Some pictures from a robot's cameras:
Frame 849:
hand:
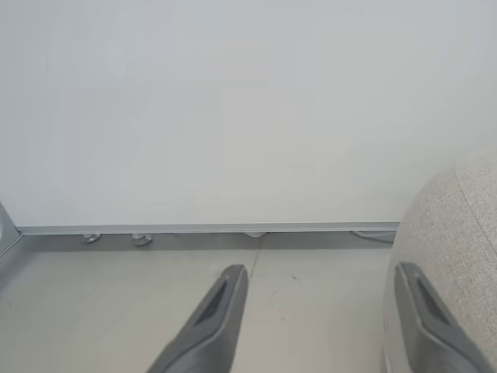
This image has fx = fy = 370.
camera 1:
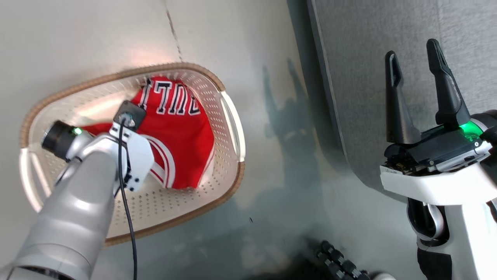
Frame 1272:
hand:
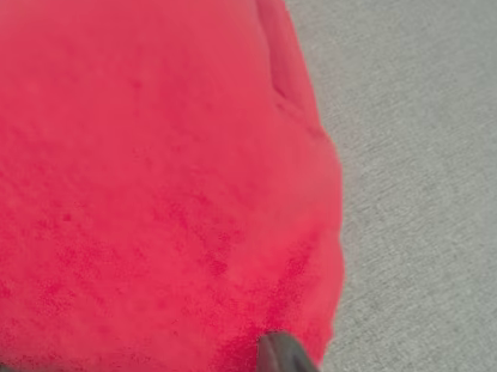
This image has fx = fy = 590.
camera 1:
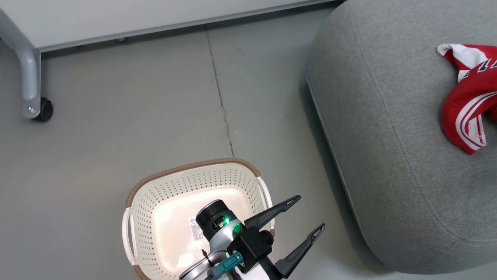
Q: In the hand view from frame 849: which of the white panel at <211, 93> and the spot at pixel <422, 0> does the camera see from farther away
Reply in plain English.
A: The white panel at <211, 93>.
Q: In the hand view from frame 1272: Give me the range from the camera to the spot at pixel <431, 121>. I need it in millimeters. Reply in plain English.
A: I'd say 266 millimetres.
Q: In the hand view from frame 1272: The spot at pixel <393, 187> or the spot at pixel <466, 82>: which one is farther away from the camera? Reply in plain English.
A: I think the spot at pixel <466, 82>.
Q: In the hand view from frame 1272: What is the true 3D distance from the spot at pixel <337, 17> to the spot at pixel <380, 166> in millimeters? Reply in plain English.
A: approx 69 millimetres
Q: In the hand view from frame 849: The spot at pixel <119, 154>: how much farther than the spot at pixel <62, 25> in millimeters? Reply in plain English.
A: The spot at pixel <119, 154> sits 103 millimetres further back.
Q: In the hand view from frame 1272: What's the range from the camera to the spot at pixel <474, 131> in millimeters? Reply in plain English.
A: Close to 272 millimetres.
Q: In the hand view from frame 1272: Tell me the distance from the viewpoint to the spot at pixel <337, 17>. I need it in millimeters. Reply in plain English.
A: The depth is 267 millimetres.
